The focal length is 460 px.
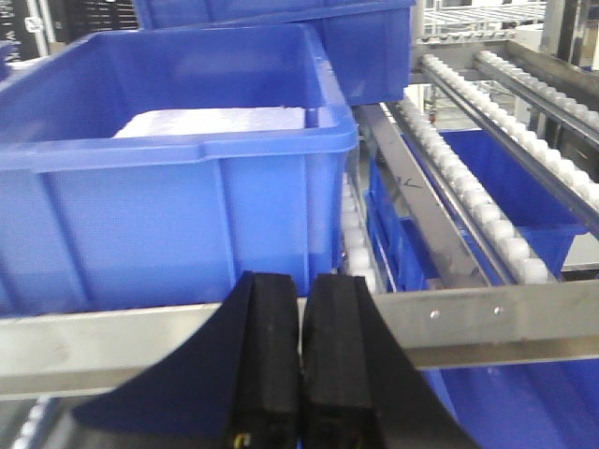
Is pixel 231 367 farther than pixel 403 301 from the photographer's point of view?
No

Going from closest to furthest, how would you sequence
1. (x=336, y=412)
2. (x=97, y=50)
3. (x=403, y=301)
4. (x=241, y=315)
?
(x=336, y=412)
(x=241, y=315)
(x=403, y=301)
(x=97, y=50)

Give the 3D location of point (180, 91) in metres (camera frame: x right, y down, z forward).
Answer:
(-0.179, -0.186, 0.763)

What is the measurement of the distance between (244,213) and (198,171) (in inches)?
2.14

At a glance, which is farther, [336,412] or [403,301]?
[403,301]

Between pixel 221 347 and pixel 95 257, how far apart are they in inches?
13.82

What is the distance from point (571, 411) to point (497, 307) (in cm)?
72.0

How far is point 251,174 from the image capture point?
0.361 m

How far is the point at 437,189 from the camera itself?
0.647m

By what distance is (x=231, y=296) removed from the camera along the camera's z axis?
105mm

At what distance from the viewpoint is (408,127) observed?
81.8 cm

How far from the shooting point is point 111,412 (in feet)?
0.217

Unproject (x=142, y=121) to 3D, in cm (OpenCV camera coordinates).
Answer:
(-19.0, -10.8, 60.5)

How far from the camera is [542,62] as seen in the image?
1103 mm

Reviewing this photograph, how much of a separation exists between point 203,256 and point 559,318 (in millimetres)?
320

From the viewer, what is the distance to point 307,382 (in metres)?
0.084

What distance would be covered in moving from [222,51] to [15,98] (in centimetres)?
34.3

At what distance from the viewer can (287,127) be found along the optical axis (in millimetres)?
573

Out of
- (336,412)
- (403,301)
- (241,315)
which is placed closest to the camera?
(336,412)

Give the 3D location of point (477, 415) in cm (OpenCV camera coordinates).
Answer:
(37.2, 41.8, 91.8)

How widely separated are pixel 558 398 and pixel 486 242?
0.655 meters

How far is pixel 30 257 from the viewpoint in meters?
0.395

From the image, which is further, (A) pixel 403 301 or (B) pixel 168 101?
(B) pixel 168 101
